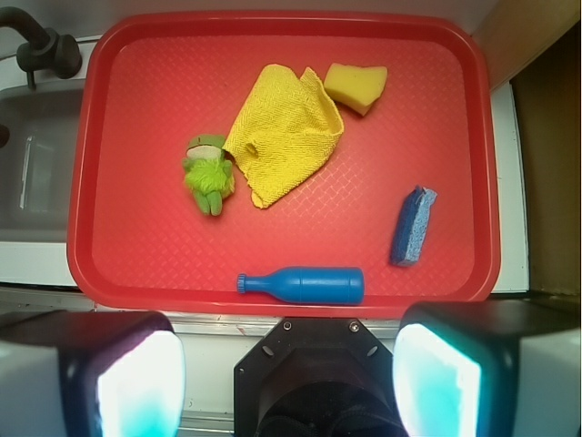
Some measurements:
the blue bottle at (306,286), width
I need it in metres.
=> The breadth of the blue bottle at (306,286) is about 0.031 m.
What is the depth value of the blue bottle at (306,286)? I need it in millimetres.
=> From the lens, the blue bottle at (306,286) is about 263 mm away.
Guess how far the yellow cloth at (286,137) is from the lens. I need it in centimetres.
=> From the lens, the yellow cloth at (286,137) is about 29.4 cm away.
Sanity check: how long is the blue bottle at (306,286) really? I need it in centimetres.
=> The actual length of the blue bottle at (306,286) is close to 11.3 cm.
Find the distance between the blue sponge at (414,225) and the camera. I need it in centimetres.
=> Seen from the camera, the blue sponge at (414,225) lies at a depth of 26.3 cm.
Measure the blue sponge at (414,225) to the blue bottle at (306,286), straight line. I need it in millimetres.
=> The distance of the blue sponge at (414,225) from the blue bottle at (306,286) is about 110 mm.
